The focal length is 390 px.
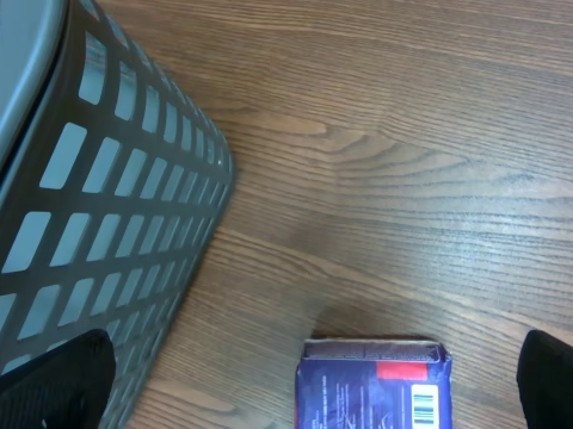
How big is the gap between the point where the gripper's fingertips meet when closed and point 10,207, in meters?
0.106

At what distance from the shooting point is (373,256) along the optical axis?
0.351m

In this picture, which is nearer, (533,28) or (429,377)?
(429,377)

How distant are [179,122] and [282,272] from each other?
183 mm

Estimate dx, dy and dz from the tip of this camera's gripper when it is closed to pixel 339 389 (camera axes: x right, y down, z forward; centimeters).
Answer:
(3.6, 10.0, 19.9)

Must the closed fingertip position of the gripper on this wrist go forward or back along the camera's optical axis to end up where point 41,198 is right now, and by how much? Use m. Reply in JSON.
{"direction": "forward", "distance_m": 0.058}

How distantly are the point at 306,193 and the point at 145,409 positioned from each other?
27.2 cm

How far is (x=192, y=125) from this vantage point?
261 millimetres

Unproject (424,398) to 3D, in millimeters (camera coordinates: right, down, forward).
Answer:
(103, 137, 280)

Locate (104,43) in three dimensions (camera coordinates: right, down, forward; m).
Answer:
(-0.074, -0.070, 0.161)

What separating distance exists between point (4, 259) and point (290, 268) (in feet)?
0.817

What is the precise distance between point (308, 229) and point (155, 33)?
0.886 feet

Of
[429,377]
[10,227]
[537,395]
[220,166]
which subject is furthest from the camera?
[220,166]

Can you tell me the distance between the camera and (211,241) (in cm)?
39.1

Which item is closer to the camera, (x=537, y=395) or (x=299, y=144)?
(x=537, y=395)

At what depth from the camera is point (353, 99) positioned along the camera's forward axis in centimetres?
36.5

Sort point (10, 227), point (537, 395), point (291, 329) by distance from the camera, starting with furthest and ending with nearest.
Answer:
point (291, 329) → point (10, 227) → point (537, 395)

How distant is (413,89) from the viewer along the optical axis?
13.83 inches

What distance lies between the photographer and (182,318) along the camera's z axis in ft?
1.293

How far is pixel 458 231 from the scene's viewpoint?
333 millimetres

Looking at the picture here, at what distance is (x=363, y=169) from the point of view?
35.8 cm

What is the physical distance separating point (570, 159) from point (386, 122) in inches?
6.28

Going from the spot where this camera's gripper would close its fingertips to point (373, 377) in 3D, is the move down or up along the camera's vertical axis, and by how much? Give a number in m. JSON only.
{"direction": "down", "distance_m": 0.090}

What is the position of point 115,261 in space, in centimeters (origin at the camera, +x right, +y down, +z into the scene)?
(-9.7, 2.7, 22.7)

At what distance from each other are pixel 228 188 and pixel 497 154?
0.243 meters

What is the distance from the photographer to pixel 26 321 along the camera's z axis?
0.177 meters

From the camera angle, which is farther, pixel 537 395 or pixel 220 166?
pixel 220 166
